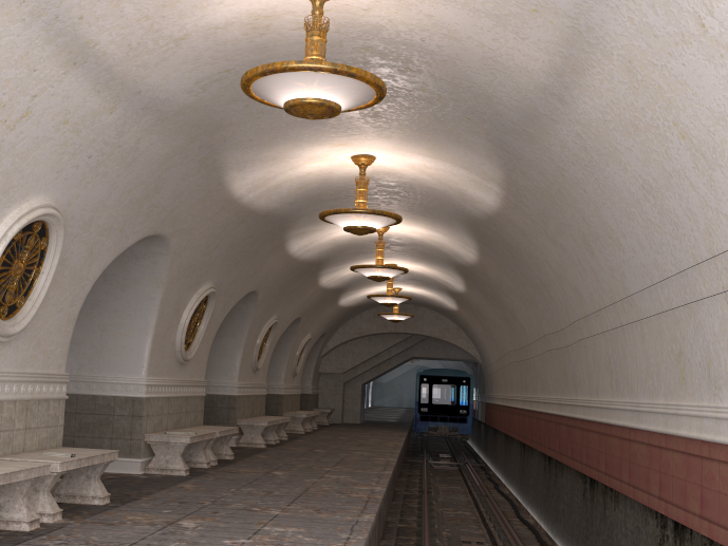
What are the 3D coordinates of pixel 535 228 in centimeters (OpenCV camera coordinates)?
(200, -51, 1105)

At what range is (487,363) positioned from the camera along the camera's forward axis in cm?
2797

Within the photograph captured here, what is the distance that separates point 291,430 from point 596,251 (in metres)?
15.6

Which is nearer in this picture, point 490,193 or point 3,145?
point 3,145

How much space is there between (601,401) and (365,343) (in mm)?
20715

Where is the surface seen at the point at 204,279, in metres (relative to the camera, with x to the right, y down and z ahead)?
(-2.26, 0.09, 13.21)

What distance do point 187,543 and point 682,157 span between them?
174 inches

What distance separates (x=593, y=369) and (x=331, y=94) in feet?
20.3

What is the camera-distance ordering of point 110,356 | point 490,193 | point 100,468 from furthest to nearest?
point 110,356
point 490,193
point 100,468

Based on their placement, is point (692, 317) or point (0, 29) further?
point (692, 317)

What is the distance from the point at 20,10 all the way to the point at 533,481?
14.4 meters

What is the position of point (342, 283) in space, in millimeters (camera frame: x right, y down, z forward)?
(-510, 258, 22509)

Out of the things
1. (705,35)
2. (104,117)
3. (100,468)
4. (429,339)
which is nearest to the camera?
(705,35)

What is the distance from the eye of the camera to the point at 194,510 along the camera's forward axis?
870 centimetres

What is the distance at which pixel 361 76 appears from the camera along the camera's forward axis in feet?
20.1

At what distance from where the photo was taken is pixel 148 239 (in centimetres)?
1088

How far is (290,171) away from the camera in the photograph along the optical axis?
11.6 metres

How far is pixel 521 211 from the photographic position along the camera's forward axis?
10.9 m

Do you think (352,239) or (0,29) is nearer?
(0,29)

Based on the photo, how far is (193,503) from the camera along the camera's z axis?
922cm

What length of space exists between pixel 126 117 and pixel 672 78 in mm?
4403

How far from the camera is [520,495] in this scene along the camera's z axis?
1991 cm

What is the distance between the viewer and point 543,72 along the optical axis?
22.5ft
